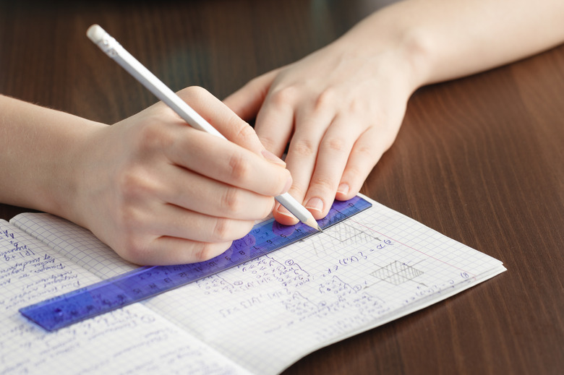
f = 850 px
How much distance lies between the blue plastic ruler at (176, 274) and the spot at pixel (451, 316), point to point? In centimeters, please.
15.4 cm
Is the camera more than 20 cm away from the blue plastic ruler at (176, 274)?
yes
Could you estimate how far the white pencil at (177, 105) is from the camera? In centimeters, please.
44.0 cm
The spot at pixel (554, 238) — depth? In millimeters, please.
499 mm
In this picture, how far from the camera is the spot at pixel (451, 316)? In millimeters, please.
449 mm
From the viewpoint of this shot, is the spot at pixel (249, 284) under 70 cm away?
yes
